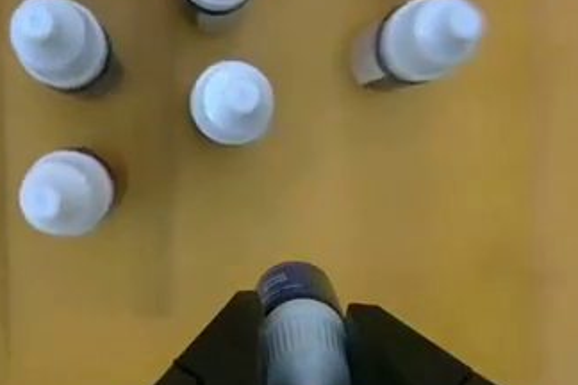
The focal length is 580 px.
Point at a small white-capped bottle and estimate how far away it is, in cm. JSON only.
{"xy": [61, 43], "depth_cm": 10.6}
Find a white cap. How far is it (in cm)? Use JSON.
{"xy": [68, 182], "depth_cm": 11.0}
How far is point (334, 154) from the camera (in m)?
0.161
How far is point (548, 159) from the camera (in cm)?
16.9
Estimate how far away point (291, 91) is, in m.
0.157
